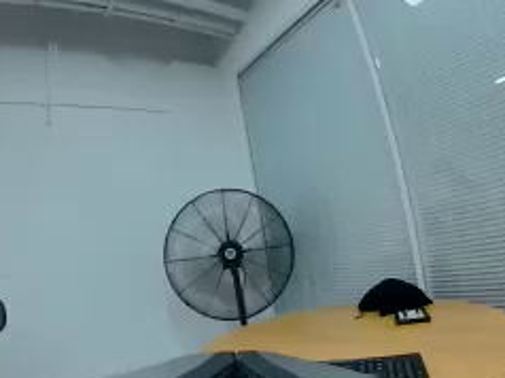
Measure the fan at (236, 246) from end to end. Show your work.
True size: about 74.8 cm
Endpoints: (183, 300), (275, 208)
Size in the image = sqrt((275 - 183)^2 + (300 - 208)^2) = 130 px
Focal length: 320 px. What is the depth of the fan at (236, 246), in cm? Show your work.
Depth = focal length * true size / size in the image = 320 * 74.8 / 130 = 184.1 cm
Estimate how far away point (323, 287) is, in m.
1.75
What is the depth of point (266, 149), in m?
2.17
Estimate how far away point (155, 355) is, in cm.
181.2
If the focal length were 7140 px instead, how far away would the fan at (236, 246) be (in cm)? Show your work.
Depth = focal length * true size / size in the image = 7140 * 74.8 / 130 = 4108.2 cm
